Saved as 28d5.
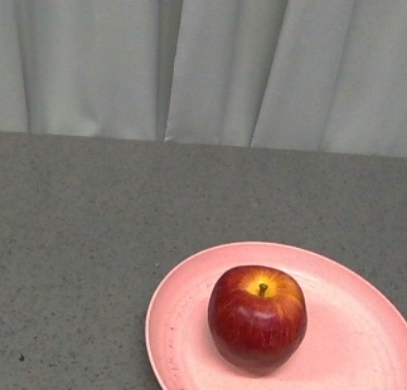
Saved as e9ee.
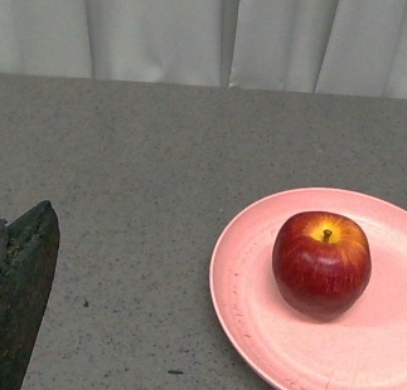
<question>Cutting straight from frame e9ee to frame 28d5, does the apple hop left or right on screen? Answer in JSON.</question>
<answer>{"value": "left"}</answer>
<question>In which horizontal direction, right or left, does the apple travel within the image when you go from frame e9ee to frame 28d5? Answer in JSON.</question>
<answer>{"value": "left"}</answer>
